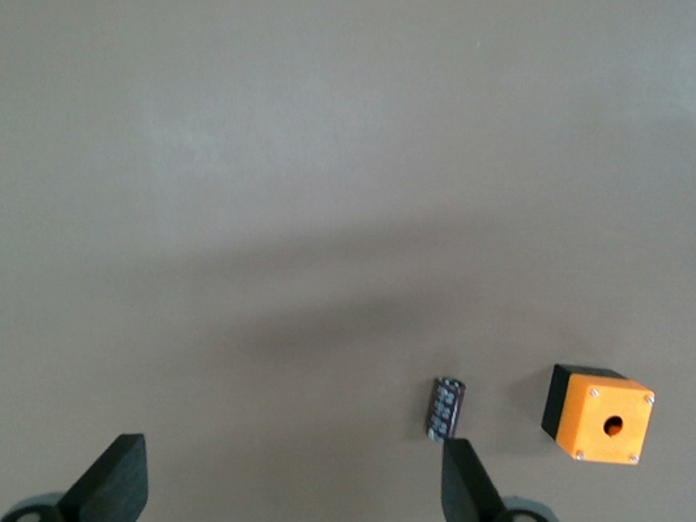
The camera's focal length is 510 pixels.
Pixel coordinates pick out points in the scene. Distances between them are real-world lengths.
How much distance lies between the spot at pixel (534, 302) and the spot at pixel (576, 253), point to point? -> around 6.7 cm
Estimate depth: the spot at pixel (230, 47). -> around 46.3 cm
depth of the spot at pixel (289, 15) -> around 46.6 cm
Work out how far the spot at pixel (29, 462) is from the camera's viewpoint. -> around 49.6 cm
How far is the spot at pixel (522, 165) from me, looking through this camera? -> around 51.7 cm
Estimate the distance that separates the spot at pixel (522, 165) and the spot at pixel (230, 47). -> around 30.7 cm
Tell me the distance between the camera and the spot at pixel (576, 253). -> around 53.9 cm
